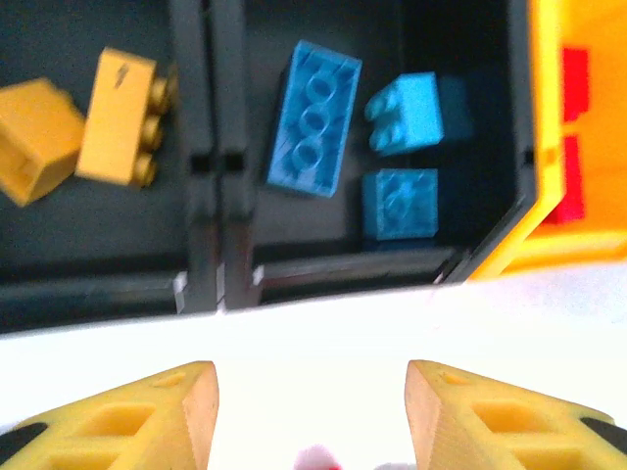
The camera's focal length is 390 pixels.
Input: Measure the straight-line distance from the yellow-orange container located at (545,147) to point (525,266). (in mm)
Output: About 77 mm
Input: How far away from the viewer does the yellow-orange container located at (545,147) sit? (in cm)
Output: About 15 cm
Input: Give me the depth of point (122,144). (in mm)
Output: About 148 mm
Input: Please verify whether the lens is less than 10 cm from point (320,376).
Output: Nope
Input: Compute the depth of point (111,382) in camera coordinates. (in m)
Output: About 0.18 m
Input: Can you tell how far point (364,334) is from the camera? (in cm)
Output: About 22 cm
